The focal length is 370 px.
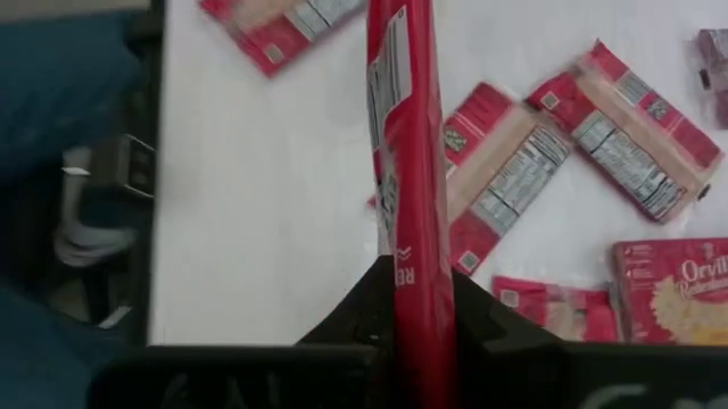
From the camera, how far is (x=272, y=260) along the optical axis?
30.4cm

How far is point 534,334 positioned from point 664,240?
34.2 cm

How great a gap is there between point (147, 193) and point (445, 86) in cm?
27.7

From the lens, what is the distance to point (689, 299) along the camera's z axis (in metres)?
0.30

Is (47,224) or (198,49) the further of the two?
(47,224)

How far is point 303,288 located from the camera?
300 mm

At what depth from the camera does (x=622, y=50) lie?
369mm

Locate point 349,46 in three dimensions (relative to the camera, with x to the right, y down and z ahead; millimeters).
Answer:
(-15, -156, 353)

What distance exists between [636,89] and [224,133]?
386 millimetres

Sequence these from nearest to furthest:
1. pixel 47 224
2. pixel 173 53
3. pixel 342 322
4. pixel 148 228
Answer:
pixel 342 322, pixel 148 228, pixel 173 53, pixel 47 224

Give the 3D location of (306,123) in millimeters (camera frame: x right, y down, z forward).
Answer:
(-53, -76, 333)

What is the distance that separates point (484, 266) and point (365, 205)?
0.372 ft

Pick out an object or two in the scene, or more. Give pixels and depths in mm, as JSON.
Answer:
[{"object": "popcorn bag", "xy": [406, 170], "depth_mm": 78}]

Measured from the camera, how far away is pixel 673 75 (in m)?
0.36

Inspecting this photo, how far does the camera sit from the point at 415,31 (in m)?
0.08

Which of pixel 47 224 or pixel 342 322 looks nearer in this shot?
pixel 342 322

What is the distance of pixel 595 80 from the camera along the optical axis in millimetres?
344

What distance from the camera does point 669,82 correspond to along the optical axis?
363 millimetres
